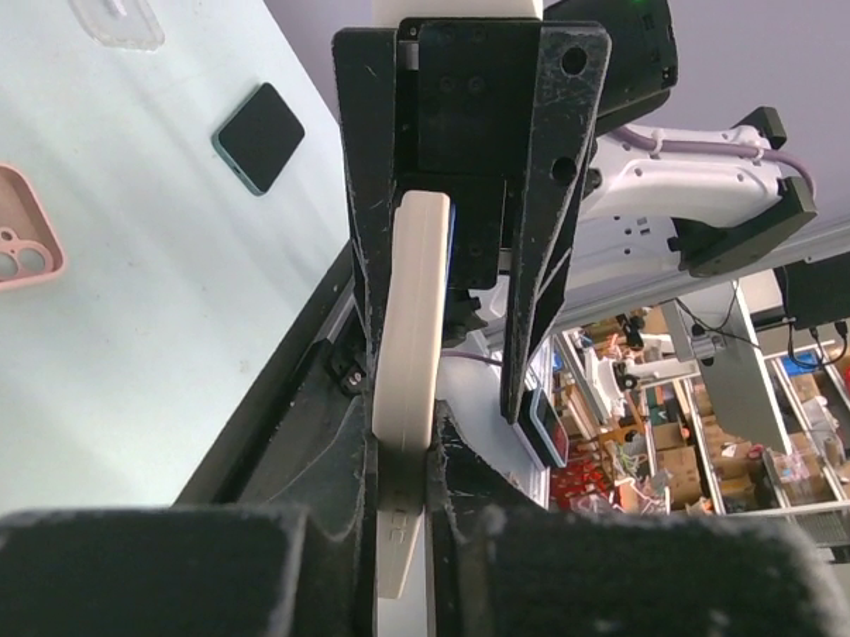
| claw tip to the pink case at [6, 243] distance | 310 mm. |
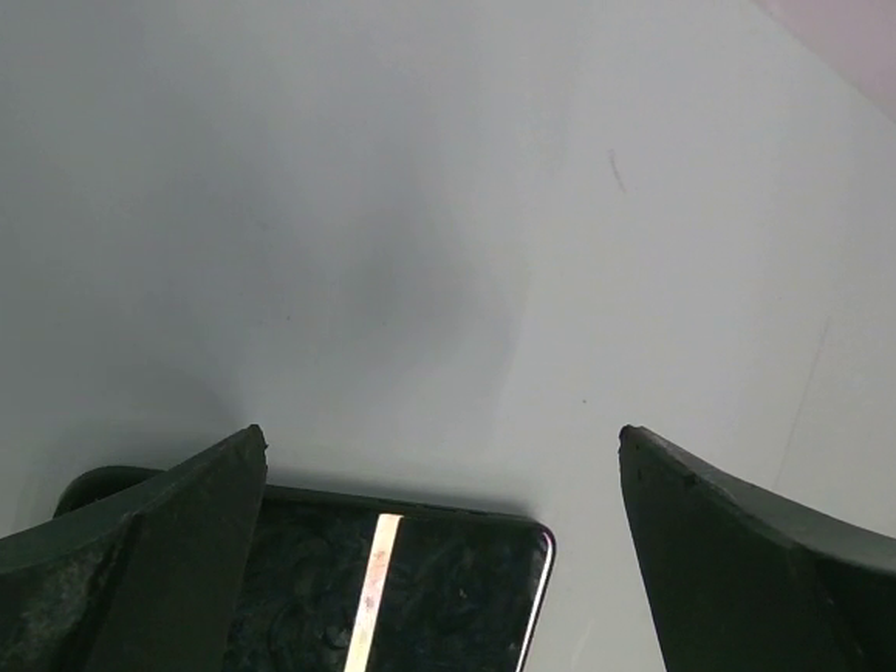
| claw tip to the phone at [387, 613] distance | 63 mm. |
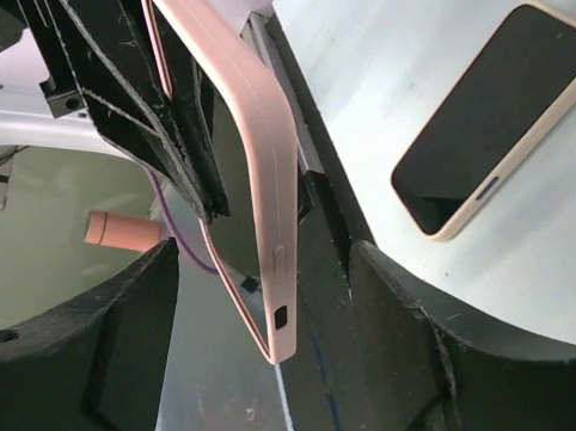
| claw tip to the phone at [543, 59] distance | 212 mm. |
